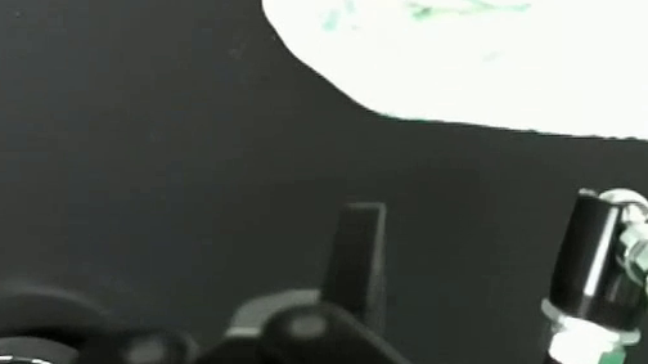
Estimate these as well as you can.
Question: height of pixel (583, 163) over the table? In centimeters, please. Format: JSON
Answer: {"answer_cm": 0}

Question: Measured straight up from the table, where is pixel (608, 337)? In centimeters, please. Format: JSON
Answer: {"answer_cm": 16}

